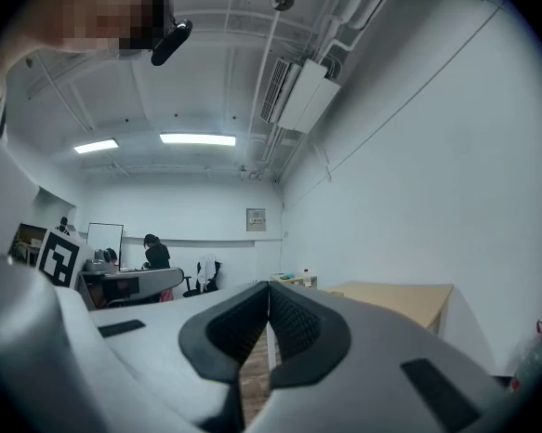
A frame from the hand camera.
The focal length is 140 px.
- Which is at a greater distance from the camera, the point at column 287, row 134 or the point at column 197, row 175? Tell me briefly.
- The point at column 197, row 175, by depth.
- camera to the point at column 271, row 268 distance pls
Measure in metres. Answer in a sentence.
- I'd estimate 3.20 m.
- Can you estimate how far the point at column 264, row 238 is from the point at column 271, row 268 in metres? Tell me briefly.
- roughly 0.75 m
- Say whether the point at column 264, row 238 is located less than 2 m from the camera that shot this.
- no
